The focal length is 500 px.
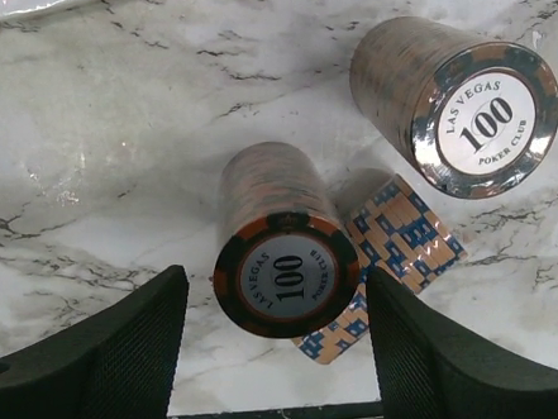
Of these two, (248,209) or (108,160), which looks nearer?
(248,209)

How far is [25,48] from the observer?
0.17 m

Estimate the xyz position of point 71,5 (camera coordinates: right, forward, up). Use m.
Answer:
(-0.061, 0.149, 0.060)

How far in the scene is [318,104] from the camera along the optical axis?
0.602 ft

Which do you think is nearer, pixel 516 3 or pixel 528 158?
pixel 528 158

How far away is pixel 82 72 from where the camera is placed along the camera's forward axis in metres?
0.17

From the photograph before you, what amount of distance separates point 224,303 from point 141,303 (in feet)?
0.09

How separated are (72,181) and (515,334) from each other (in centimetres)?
21.3

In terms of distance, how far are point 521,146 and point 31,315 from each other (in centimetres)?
19.1

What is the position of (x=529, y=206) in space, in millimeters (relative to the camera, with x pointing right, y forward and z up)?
(109, 211, 1)

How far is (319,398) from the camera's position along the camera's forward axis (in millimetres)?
239

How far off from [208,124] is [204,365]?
109mm

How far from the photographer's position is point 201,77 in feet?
0.57

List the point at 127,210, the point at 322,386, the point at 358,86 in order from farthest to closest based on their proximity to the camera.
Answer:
1. the point at 322,386
2. the point at 127,210
3. the point at 358,86

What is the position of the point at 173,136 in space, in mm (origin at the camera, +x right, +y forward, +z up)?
(-38, 182, 27)

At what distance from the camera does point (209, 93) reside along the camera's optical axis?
0.582ft

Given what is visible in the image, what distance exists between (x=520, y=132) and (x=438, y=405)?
0.08m

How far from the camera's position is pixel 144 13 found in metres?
0.17

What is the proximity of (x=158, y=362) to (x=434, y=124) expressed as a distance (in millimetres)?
87

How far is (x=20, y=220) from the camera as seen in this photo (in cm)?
18.8

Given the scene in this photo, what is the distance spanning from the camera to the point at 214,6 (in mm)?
167

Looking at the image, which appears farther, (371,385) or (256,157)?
(371,385)

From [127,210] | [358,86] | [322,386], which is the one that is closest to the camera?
[358,86]
